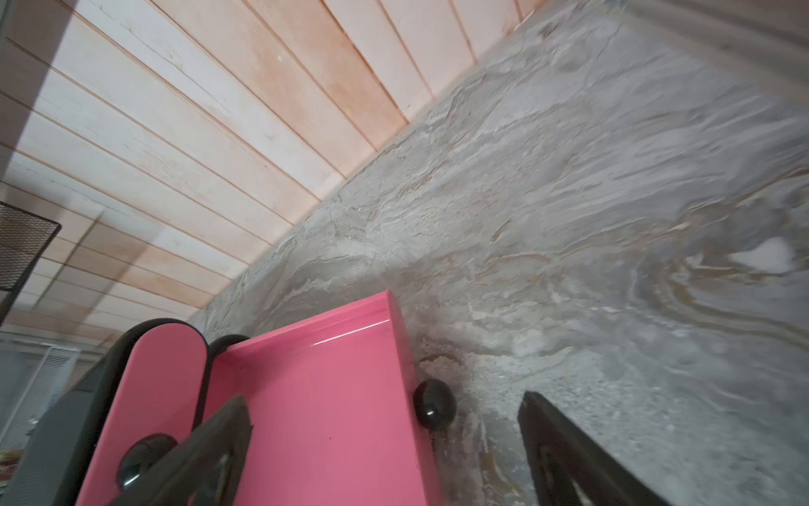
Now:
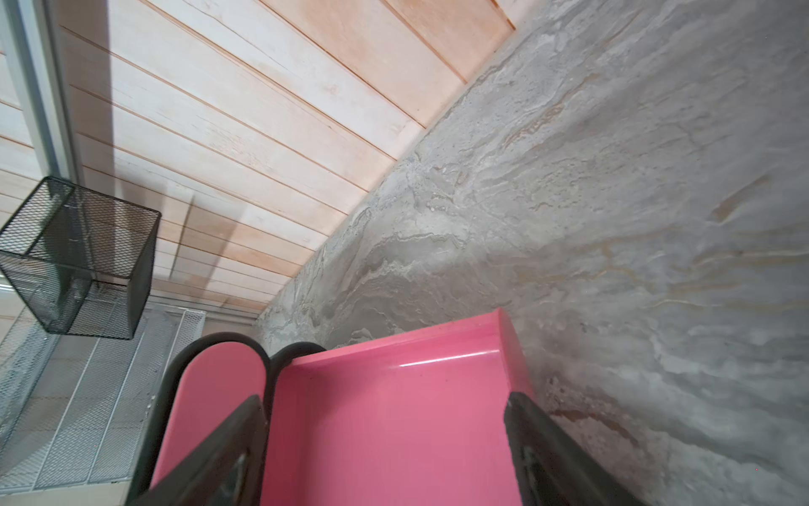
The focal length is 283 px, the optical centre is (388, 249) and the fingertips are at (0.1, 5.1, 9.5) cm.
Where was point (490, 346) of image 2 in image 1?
[384, 317]
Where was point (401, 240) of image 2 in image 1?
[323, 262]
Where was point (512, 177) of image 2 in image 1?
[403, 216]
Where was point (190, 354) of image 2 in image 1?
[136, 334]
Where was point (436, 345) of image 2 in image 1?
[346, 321]
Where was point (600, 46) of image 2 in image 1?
[450, 146]
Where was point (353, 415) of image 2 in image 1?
[280, 390]
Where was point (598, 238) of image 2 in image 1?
[446, 253]
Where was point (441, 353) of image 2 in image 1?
[350, 327]
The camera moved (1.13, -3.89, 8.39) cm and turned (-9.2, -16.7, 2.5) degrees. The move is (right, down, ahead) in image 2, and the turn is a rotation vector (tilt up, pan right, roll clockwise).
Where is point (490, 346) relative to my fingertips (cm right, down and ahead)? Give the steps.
In image 1: (384, 317)
Lens distortion: small
Without the rotation = (384, 317) rotated by (9.2, 16.7, -2.5) degrees = (470, 270)
Parallax in y = 270 - 346 = -76 px
Pixels from centre = 270 - 249 = 21 px
Depth = (focal length * move down - pixels from centre * move ahead) / parallax = (283 * (-3.89) - 21 * 8.39) / (-76) = (-1100.87 - 176.19) / (-76) = -1277.06 / (-76) = 16.8 cm
Right of the camera ~ 6.1 cm
Down from the camera ~ 5.4 cm
From the fingertips = (right, down, depth) - fingertips = (6.1, 5.4, 16.8) - (0.1, 5.1, 9.5) = (6.0, 0.3, 7.3) cm
Between the fingers? no
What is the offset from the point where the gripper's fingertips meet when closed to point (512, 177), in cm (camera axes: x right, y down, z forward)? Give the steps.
In image 1: (403, 216)
Lens distortion: small
Without the rotation = (403, 216) rotated by (9.2, 16.7, -2.5) degrees = (489, 162)
Parallax in x = 489 - 512 = -23 px
Pixels from centre = 489 - 388 = 101 px
Depth = (focal length * move right - pixels from centre * move ahead) / parallax = (283 * 1.13 - 101 * 8.39) / (-23) = (319.79 - 847.39) / (-23) = -527.6 / (-23) = 22.9 cm
Right of the camera ~ 10.1 cm
Down from the camera ~ -5.5 cm
From the fingertips = (right, down, depth) - fingertips = (10.1, -5.5, 22.9) - (0.1, 5.1, 9.5) = (10.0, -10.6, 13.4) cm
Between the fingers? no
